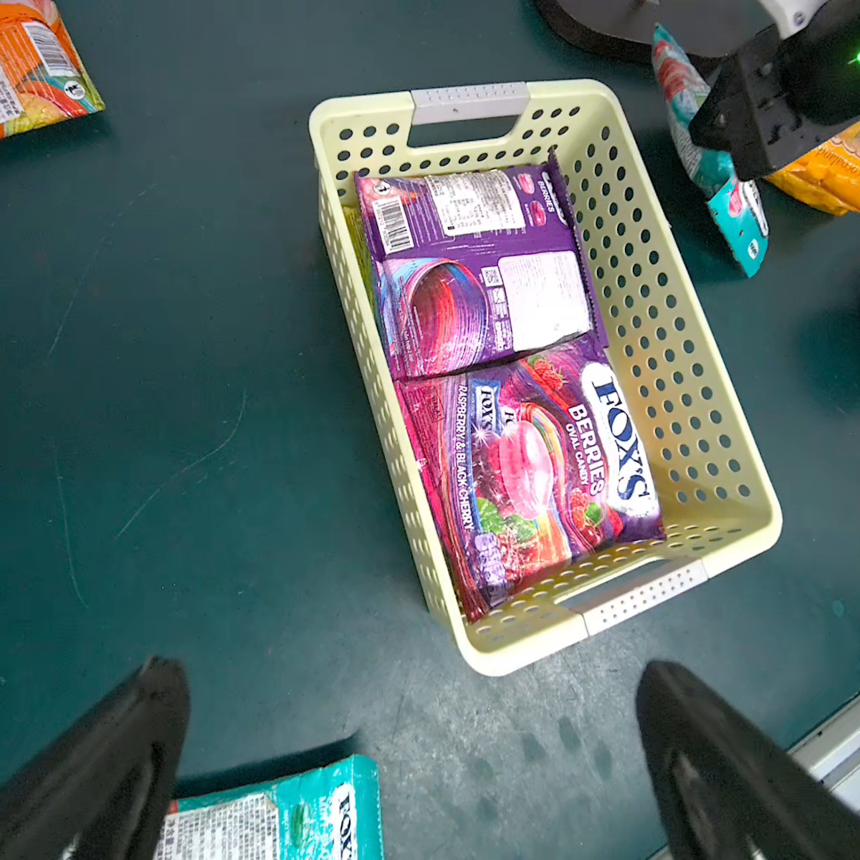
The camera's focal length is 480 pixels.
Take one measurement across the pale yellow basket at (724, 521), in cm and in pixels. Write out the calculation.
Real size: about 29.8 cm
Edge pixels: (420, 90), (628, 617)
Size in the image = sqrt((628 - 420)^2 + (617 - 90)^2) = 567 px
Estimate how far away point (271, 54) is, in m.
0.356
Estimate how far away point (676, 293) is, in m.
0.304
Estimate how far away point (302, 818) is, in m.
0.245
